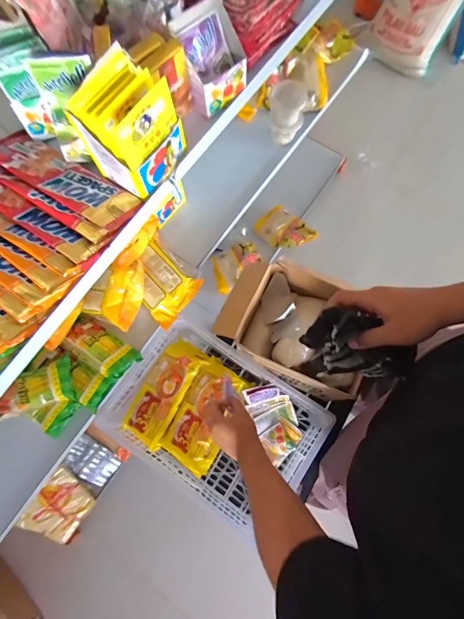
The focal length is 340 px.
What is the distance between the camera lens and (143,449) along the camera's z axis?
2.560 feet

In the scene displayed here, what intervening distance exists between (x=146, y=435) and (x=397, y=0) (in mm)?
1995

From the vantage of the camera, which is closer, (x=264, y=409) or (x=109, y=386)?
(x=109, y=386)

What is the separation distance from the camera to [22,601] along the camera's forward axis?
1.089m

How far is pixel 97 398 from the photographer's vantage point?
0.745 metres

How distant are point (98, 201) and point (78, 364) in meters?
0.414

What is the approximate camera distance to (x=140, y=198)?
1.689 ft

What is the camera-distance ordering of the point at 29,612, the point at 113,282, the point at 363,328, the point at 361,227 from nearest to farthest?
the point at 363,328 → the point at 113,282 → the point at 29,612 → the point at 361,227

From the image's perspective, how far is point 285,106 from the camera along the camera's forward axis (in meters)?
0.832

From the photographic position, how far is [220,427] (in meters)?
0.579

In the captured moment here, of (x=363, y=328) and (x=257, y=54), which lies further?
(x=257, y=54)

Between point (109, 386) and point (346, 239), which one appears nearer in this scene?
point (109, 386)

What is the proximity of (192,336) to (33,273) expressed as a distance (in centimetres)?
51.9

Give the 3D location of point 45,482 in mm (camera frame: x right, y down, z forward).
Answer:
(-552, 512, 1015)

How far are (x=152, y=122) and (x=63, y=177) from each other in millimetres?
174

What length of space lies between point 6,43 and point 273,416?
2.781ft

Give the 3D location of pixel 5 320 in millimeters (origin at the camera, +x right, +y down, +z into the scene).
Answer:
(-285, 14, 431)

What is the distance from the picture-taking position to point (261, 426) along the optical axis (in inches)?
33.22

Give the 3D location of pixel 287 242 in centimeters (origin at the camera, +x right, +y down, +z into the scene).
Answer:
(20.2, -24.7, 125.2)

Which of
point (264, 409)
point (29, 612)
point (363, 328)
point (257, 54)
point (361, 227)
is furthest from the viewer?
point (361, 227)

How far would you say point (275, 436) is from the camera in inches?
33.27

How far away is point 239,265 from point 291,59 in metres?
0.638

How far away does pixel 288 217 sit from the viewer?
130.3 centimetres
